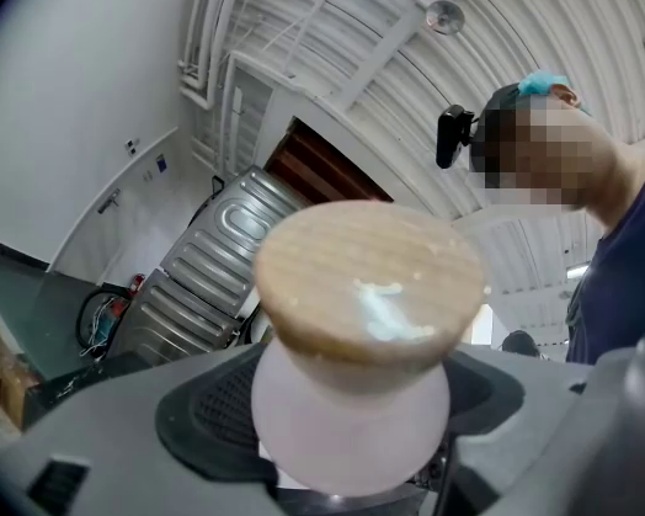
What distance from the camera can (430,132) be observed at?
1175 millimetres

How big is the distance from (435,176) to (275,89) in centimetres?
162.7

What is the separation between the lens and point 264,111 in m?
1.658

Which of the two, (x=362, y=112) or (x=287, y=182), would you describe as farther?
(x=287, y=182)

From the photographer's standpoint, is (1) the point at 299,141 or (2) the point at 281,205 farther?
(1) the point at 299,141

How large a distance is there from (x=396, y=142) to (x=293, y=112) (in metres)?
0.935

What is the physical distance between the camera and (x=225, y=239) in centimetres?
97.9

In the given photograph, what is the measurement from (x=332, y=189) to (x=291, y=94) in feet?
3.248

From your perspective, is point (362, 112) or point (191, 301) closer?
point (191, 301)

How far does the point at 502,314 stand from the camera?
250.9cm

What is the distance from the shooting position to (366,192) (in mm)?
1804

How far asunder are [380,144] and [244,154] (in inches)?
74.74

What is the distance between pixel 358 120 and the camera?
136.5 cm

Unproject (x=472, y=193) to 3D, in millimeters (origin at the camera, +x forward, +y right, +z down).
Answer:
(1413, 1446, -637)

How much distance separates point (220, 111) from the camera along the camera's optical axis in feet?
5.171

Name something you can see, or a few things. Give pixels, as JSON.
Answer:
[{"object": "bottle", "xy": [350, 418]}]

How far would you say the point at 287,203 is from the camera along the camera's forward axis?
118.9 centimetres

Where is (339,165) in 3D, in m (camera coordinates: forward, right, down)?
(1.704, 0.147, -0.908)
